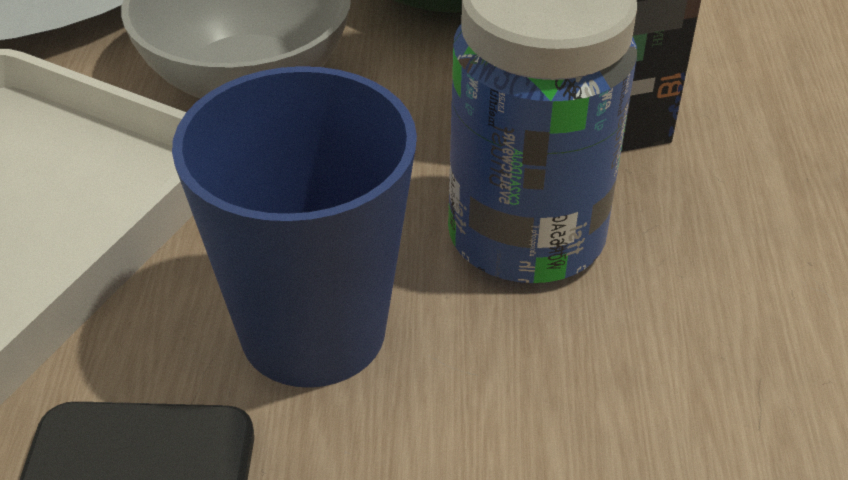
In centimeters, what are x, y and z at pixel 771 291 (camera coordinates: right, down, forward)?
(12.9, 1.9, 41.7)

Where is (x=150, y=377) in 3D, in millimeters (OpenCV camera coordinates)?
(-94, 47, 386)

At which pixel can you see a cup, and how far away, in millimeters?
(308,262), 329 millimeters

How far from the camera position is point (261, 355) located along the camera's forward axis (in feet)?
1.232

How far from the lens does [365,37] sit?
53.4 cm

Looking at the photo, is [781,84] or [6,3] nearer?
[781,84]

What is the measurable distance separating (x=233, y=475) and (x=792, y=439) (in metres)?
0.181

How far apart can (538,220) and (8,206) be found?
21.0 centimetres

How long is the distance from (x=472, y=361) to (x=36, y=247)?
0.172 metres

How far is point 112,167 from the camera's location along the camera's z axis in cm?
46.0

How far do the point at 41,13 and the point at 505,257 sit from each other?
26.6cm

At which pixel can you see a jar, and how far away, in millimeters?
(537, 132), 362 millimeters

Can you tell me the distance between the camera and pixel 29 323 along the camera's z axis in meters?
0.376

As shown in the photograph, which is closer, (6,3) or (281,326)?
(281,326)

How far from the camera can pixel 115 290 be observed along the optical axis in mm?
414

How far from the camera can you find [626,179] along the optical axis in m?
0.461

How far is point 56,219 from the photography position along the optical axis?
43.8 centimetres

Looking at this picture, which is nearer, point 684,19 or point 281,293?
point 281,293

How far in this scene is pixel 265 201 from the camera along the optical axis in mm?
389
